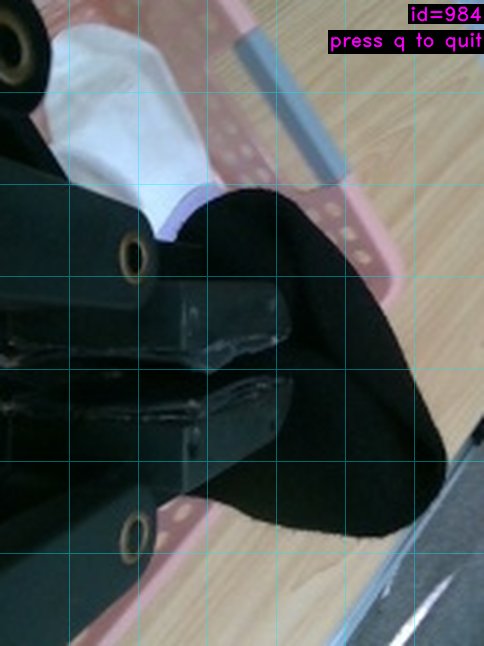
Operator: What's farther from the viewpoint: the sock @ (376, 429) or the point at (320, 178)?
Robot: point at (320, 178)
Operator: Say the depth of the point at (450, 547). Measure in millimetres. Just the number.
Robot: 1354
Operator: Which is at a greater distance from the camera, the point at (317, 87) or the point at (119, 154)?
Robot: point at (317, 87)
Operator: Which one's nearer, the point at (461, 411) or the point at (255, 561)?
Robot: point at (255, 561)
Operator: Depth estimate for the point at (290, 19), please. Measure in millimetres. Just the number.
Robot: 386
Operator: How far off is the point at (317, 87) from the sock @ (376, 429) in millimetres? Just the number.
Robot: 329
